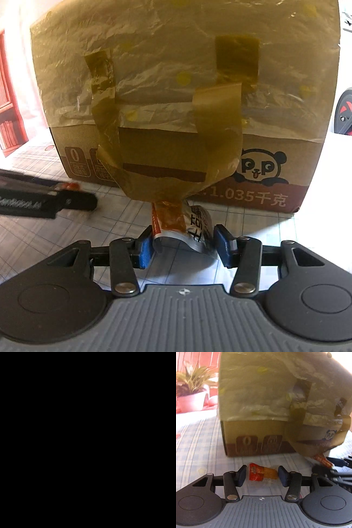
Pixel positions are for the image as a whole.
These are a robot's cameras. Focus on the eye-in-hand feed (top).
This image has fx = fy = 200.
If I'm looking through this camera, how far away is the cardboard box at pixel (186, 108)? 5.6 inches
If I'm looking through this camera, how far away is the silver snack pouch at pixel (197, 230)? 4.9 inches
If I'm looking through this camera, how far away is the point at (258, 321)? 1.6 inches
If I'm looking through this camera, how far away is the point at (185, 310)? 1.8 inches
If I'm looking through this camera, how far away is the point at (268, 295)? 1.9 inches
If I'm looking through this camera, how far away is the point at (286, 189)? 6.2 inches
